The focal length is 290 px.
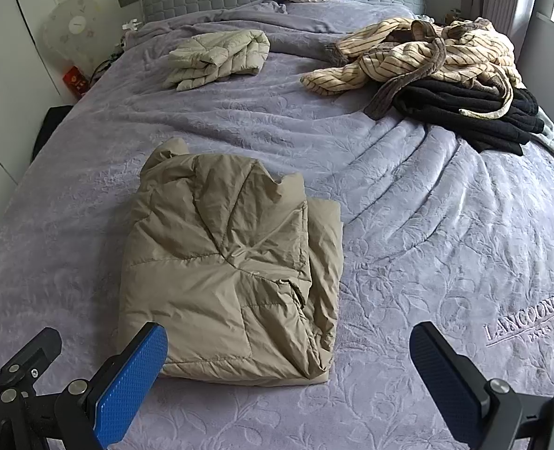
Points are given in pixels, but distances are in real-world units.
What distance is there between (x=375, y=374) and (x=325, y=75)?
2.254ft

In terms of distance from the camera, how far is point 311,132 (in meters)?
0.59

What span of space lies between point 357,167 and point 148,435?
545 mm

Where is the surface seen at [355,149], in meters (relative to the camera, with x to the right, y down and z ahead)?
(0.156, -0.153, 0.548)

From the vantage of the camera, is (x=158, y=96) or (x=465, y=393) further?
(x=158, y=96)

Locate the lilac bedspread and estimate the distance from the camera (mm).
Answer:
(459, 251), 387 mm

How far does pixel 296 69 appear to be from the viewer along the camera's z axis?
778 mm

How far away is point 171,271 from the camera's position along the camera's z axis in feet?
1.00

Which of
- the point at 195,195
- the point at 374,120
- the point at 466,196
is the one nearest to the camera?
the point at 195,195

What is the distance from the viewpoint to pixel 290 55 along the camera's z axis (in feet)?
2.92

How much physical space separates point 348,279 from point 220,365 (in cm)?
21.1

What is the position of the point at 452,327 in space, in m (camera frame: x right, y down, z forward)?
(0.239, 0.137, 0.323)

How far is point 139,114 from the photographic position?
27.46 inches

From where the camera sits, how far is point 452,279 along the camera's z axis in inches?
14.28

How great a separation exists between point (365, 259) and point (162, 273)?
275 millimetres

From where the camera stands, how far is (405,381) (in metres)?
0.29

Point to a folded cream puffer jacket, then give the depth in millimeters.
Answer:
(218,56), 764 millimeters

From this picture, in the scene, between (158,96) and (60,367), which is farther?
(158,96)

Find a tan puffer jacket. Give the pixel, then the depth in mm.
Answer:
[230,280], 296 mm

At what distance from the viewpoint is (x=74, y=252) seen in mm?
431
